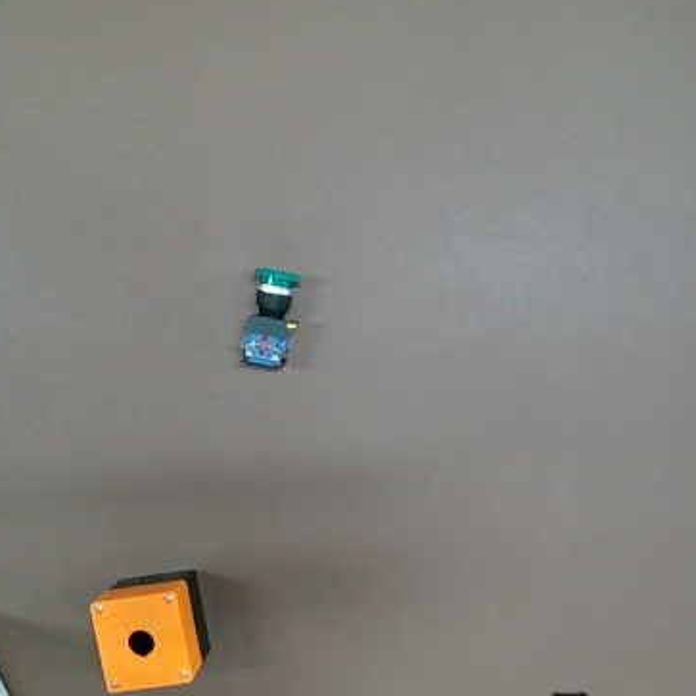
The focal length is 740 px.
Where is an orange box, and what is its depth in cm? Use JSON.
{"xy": [150, 626], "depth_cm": 60.0}
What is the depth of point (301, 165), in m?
0.612
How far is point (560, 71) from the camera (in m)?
0.598
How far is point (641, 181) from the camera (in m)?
0.608
